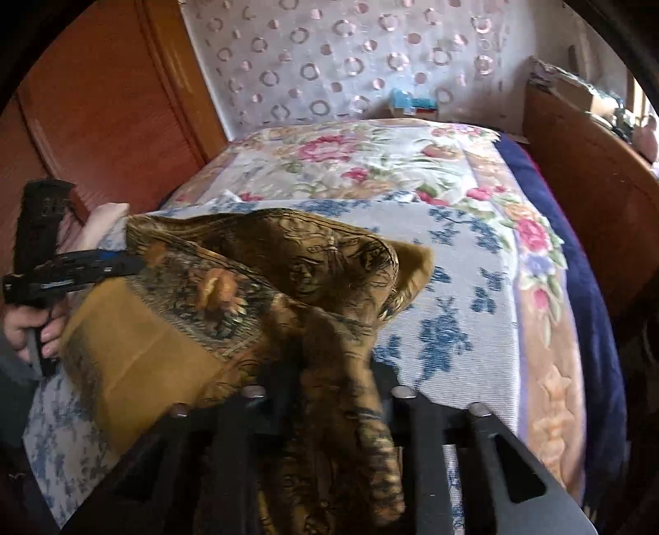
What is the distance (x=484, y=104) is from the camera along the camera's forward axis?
49.06 inches

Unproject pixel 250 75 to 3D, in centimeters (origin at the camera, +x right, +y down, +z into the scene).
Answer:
(-59.6, -163.3, 147.2)

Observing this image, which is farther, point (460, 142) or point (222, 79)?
point (222, 79)

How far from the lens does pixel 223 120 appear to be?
1.802 metres

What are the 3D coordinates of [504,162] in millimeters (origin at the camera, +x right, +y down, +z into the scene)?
(755, -512, 811)

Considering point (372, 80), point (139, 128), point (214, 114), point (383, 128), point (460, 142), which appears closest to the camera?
point (139, 128)

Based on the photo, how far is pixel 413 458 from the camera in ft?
0.168

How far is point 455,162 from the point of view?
0.853 metres

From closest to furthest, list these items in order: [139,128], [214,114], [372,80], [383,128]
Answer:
1. [139,128]
2. [383,128]
3. [372,80]
4. [214,114]

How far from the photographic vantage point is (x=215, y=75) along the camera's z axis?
4.823 ft

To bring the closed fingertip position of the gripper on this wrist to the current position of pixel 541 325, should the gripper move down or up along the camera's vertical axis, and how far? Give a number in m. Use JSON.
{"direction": "down", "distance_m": 0.043}

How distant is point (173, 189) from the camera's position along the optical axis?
1.014 metres

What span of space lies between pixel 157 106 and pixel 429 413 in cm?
136.8

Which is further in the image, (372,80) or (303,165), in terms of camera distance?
(372,80)

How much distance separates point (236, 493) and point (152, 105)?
1346 mm

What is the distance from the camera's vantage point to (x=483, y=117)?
132.6 cm

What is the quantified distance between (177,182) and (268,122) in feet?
3.918

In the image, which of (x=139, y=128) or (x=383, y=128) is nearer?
(x=139, y=128)

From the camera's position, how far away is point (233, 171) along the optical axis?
3.581ft

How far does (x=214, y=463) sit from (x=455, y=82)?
6.741 ft

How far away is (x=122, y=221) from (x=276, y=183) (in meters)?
0.670

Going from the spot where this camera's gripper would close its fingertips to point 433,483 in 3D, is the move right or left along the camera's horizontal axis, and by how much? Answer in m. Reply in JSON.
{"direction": "right", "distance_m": 0.024}

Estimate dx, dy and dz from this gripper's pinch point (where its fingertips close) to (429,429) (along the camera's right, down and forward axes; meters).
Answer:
(0.028, 0.006, -0.068)

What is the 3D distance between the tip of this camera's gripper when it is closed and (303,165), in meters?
1.035

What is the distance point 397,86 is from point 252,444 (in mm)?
2024

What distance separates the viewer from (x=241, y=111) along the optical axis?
1.761 meters

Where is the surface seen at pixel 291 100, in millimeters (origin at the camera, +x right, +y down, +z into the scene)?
(-270, -1425, 1634)
